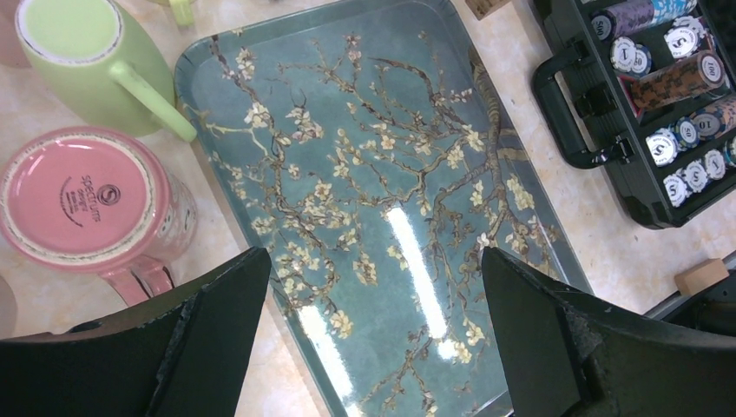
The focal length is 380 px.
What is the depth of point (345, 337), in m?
0.347
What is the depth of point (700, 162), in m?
0.462
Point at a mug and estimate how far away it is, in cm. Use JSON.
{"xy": [98, 212], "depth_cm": 21.2}
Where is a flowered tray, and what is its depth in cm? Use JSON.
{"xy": [361, 143], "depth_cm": 37.8}
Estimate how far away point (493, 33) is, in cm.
45.4
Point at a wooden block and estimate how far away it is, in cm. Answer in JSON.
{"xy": [709, 273], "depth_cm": 47.9}
